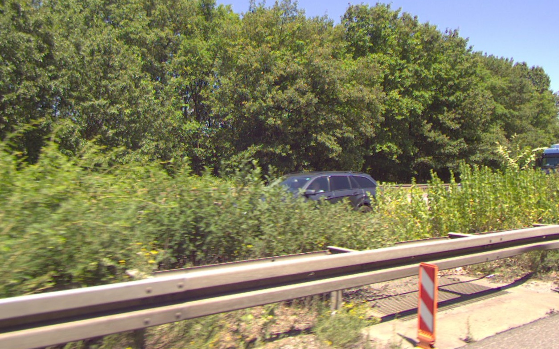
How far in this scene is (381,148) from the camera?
183ft

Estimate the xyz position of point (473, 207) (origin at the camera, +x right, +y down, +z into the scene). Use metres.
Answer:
(2.97, 0.49, 7.27)

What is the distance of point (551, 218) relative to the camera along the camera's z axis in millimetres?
7309

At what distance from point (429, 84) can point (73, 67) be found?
40.9 meters

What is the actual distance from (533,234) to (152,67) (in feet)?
126

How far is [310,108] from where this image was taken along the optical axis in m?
42.1

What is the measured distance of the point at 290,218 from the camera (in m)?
4.65

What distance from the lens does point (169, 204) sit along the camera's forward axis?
4.00 metres

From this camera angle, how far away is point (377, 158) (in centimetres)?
5295

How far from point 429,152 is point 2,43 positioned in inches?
1728

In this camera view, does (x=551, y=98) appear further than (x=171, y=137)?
Yes

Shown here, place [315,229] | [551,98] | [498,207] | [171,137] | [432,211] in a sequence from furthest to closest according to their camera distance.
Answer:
[551,98], [171,137], [432,211], [498,207], [315,229]

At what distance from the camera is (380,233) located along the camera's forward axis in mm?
4602

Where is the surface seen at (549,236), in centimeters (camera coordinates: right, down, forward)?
(345, 75, 620)

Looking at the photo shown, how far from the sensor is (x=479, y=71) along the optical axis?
6070cm

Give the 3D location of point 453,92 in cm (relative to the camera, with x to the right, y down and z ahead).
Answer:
(1943, -904, 5233)

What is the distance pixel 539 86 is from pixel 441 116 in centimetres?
4201

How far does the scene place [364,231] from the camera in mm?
4478

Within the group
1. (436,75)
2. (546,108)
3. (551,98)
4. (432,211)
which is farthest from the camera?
(551,98)

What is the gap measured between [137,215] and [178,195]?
58 cm

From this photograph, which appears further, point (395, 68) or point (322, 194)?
point (395, 68)

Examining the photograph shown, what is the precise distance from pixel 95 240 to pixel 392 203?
5.77 meters

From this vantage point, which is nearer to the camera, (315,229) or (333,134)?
(315,229)
